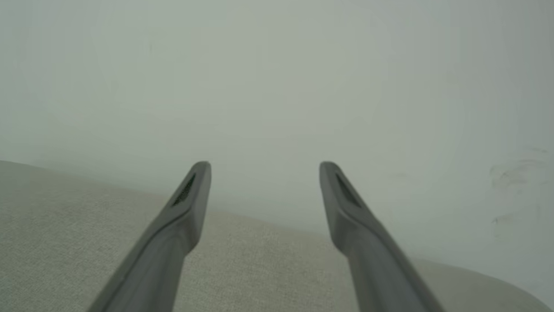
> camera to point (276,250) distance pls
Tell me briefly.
The image puts point (276,250) at a depth of 38.9 centimetres.
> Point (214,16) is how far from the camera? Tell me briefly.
Point (214,16) sits 53.1 centimetres from the camera.
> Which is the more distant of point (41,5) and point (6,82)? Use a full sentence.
Comparing point (41,5) with point (6,82), the object at greater depth is point (6,82).
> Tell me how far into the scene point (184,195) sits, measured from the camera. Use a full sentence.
From the look of it, point (184,195) is 8.9 centimetres from the camera.
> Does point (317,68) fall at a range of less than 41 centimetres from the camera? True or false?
false
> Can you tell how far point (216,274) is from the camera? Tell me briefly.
The z-distance from the camera to point (216,274) is 32.2 centimetres.
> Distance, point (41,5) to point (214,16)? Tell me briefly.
From point (41,5) to point (214,16) it is 44.8 centimetres.
